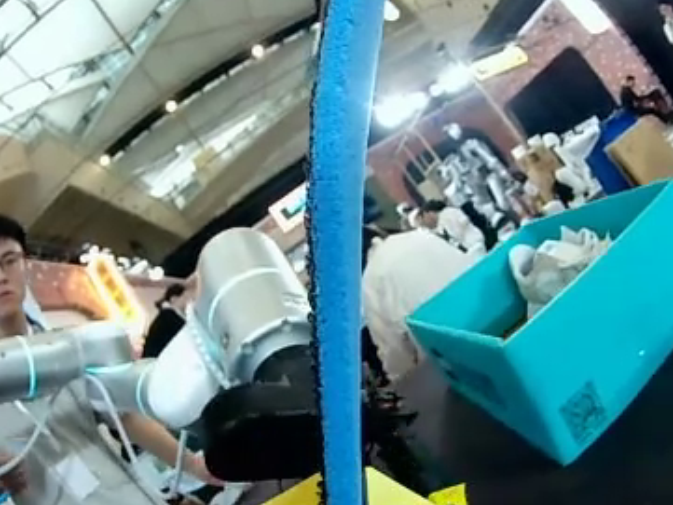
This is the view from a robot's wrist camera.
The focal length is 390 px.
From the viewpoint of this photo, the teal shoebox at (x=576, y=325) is 28 cm away.
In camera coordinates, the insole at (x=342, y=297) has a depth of 6 cm.
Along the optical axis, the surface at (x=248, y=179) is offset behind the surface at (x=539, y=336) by 675 cm.
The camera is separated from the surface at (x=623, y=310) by 28 cm.
